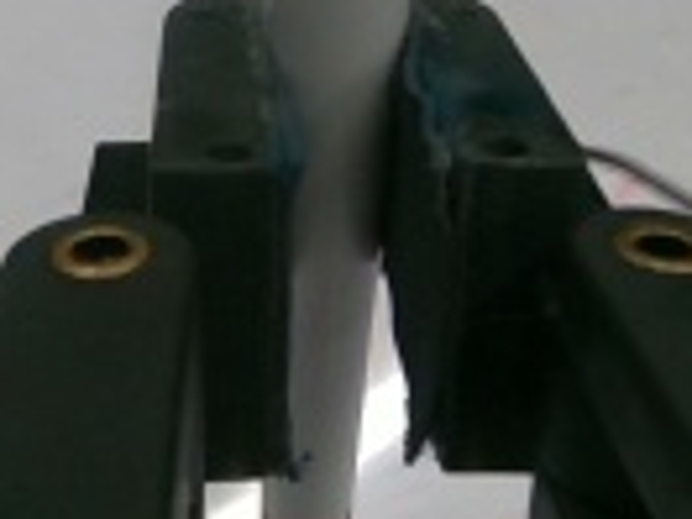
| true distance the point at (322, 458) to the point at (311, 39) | 4.6 centimeters |
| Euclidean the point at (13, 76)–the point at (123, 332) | 18.5 centimeters |
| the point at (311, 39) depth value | 9.7 centimeters |
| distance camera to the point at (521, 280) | 8.6 centimeters |
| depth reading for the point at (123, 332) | 6.9 centimeters |
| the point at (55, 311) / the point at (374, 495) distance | 11.6 centimeters |
